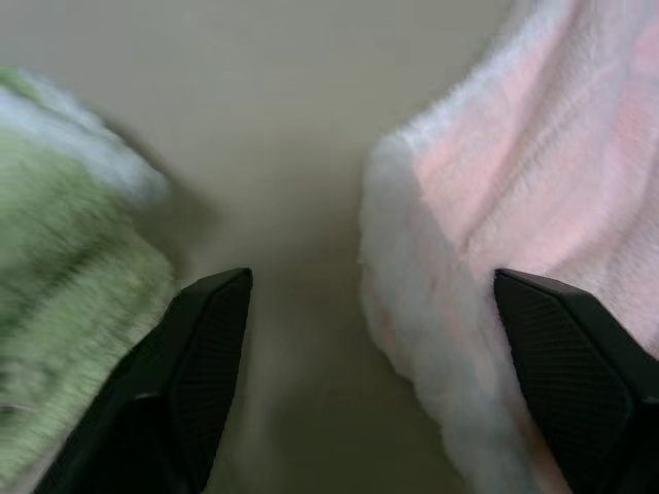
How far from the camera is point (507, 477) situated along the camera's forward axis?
0.076 meters

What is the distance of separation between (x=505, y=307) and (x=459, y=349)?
14 mm

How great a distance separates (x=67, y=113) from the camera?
86 millimetres

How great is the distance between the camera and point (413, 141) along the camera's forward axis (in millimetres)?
100

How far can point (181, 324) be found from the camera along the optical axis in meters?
0.068

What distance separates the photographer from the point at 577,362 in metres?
0.068

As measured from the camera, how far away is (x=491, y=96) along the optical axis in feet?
0.341

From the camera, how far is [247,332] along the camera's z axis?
0.318 feet

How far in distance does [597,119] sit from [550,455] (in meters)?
0.083

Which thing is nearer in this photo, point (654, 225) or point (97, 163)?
point (97, 163)

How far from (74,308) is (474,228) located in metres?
0.087

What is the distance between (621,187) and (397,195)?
0.060 meters

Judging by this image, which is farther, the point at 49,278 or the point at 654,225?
the point at 654,225

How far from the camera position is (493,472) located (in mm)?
76

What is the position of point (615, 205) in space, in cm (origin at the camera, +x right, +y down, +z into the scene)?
(7.4, -1.1, 10.3)

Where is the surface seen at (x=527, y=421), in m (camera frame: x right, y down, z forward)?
(0.039, 0.034, 0.078)

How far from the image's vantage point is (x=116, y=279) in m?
0.078

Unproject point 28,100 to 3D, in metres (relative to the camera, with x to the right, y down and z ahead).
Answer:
(-0.062, -0.031, 0.083)

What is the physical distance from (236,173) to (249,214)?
13 millimetres

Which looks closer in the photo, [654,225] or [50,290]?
[50,290]
